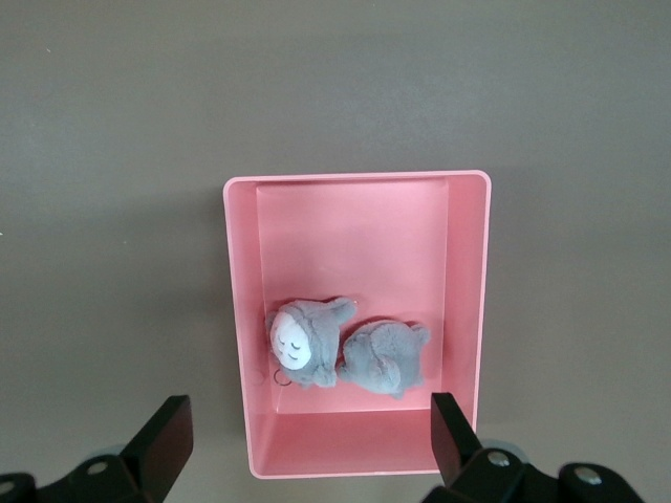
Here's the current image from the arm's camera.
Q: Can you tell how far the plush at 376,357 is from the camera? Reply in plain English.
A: The plush at 376,357 appears at a camera distance of 0.428 metres.
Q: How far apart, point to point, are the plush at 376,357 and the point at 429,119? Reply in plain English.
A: The Euclidean distance from the plush at 376,357 to the point at 429,119 measures 0.264 metres.
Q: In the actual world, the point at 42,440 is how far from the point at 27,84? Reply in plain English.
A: From the point at 42,440 to the point at 27,84 it is 0.446 metres.
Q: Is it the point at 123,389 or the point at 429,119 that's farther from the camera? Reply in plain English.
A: Of the point at 123,389 and the point at 429,119, the one with the larger depth is the point at 123,389.
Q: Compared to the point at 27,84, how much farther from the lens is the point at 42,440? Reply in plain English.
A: Taking the point at 27,84 as the reference, the point at 42,440 is farther away by 0.103 metres.
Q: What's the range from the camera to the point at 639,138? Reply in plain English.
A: In camera coordinates, the point at 639,138 has a depth of 0.451 metres.
